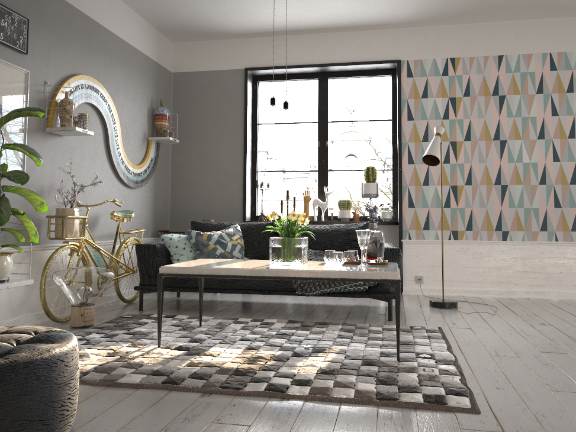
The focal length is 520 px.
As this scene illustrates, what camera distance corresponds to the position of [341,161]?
121 ft

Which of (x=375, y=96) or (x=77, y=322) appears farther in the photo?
(x=375, y=96)

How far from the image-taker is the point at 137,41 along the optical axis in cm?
551

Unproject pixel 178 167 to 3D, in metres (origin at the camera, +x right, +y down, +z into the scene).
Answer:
(-1.34, -0.60, 6.37)

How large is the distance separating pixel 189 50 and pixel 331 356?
4.61 metres

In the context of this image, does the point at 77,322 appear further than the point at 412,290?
No

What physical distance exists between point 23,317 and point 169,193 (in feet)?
8.95

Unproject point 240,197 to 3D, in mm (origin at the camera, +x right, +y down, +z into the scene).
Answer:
(-561, -216, 6205)

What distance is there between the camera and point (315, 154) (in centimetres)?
3731

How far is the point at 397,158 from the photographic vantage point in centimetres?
604

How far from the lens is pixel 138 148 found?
220 inches

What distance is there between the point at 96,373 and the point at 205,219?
3669mm

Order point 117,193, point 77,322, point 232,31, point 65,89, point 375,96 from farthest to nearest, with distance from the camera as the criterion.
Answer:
point 375,96 → point 232,31 → point 117,193 → point 65,89 → point 77,322

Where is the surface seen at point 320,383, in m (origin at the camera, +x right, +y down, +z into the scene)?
(0.15, 0.79, 2.53)

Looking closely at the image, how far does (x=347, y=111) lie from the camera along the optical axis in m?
36.9

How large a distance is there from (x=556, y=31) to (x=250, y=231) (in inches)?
154

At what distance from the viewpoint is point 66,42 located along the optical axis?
431 centimetres

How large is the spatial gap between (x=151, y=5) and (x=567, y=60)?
4.43 metres

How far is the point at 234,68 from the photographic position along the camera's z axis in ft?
20.5

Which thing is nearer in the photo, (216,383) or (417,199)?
(216,383)

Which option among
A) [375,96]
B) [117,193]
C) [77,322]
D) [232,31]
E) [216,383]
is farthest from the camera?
[375,96]

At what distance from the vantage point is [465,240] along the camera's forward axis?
5669 millimetres

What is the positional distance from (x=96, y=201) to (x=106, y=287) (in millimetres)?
840
